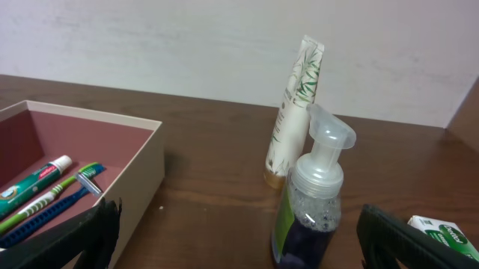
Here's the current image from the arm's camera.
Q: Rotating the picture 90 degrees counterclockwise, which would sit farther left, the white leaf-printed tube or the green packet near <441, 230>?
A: The white leaf-printed tube
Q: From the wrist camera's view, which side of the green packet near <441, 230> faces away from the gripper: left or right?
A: Right
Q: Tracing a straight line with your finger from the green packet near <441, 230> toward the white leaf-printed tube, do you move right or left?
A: Left
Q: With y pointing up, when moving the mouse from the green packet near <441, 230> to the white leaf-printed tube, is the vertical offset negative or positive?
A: Positive
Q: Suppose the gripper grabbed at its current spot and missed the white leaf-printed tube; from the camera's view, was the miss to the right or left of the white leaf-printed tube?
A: Left
